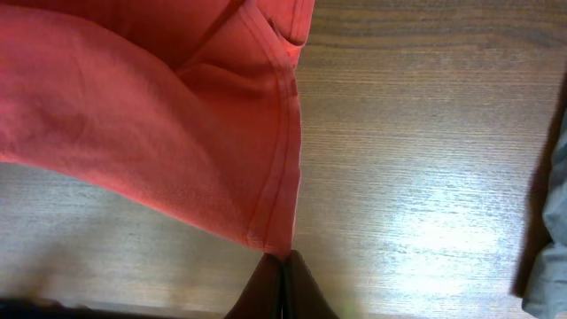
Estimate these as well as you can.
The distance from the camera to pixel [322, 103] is 10.0 in.
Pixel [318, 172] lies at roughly 10.8 in from the camera.
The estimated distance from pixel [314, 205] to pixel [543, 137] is 8.1 in.
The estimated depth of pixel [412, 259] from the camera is 11.5 in.
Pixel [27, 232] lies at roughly 13.5 in from the camera.
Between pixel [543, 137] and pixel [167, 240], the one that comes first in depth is pixel [543, 137].
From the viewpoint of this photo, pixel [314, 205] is 11.2 in away.
